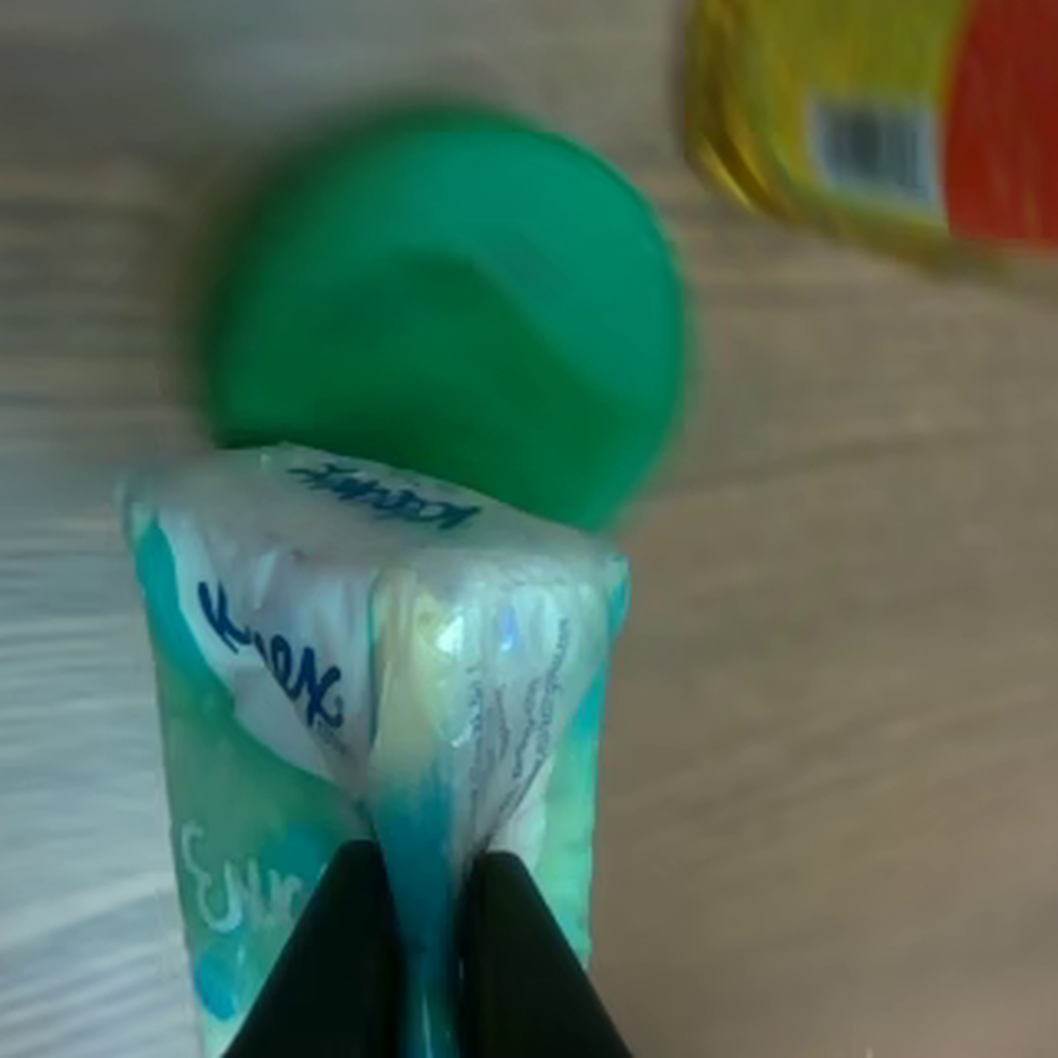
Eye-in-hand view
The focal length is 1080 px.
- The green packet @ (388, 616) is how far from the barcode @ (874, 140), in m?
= 0.122
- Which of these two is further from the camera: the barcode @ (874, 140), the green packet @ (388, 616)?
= barcode
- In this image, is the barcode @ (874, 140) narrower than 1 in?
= yes
